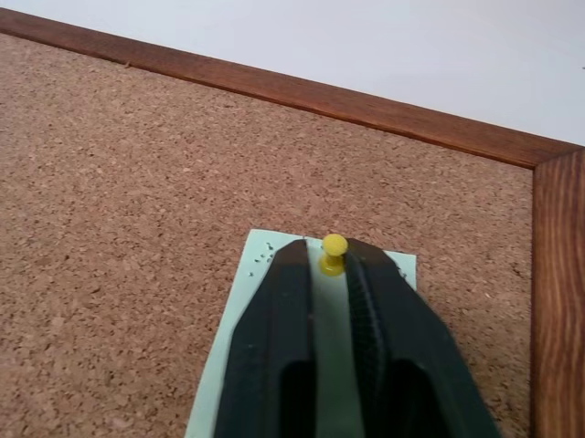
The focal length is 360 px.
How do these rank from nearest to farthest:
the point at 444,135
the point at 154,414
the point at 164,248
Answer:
the point at 154,414, the point at 164,248, the point at 444,135

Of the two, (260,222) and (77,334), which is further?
(260,222)

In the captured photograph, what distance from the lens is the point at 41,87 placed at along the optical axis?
0.521 feet

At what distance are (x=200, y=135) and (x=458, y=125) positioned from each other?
102 mm

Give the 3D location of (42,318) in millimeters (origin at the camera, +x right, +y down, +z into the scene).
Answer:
(-65, 27, 96)

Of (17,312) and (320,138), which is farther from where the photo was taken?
(320,138)

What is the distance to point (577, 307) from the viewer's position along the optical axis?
0.10 m

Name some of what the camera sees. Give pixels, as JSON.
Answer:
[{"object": "pale green square paper note", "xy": [222, 358]}]

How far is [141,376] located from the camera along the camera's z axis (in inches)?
3.44

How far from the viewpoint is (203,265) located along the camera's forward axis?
10.6 centimetres

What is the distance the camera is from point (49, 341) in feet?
0.30

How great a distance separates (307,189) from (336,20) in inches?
6.19

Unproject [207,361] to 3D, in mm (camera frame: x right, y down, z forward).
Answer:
(-20, 36, 90)

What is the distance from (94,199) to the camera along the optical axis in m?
0.12

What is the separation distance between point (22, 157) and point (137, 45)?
0.08m

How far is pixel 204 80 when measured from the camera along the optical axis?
16.0 cm

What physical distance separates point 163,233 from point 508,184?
0.12 m

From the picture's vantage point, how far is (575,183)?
0.404 ft
